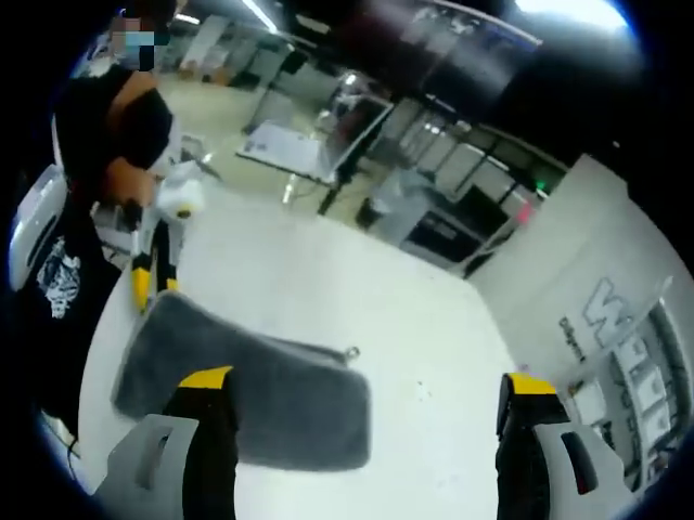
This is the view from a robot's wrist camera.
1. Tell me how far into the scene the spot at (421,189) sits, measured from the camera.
around 212.9 cm
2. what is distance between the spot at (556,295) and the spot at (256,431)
around 261.1 cm
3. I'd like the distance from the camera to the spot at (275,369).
around 27.5 cm
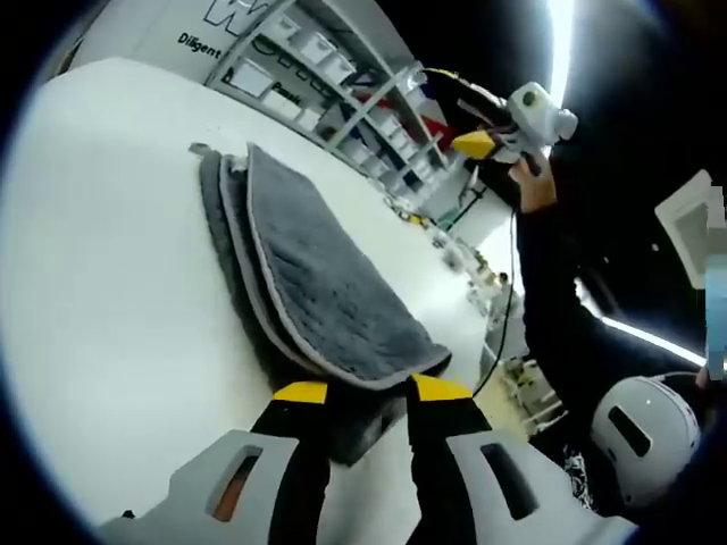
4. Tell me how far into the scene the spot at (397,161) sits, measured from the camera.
around 396.5 cm
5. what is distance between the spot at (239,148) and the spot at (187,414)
around 41.8 cm
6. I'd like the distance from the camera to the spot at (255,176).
around 22.0 cm
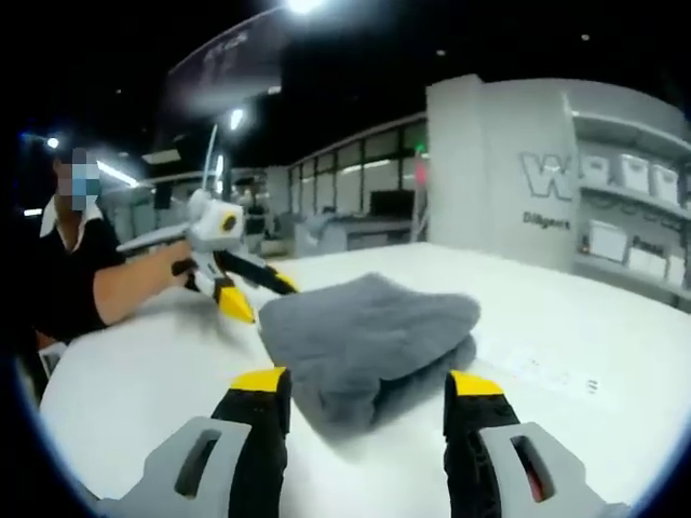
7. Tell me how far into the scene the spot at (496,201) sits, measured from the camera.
around 204.0 cm
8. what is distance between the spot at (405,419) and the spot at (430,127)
around 285.1 cm
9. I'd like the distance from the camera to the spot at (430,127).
around 223.8 cm
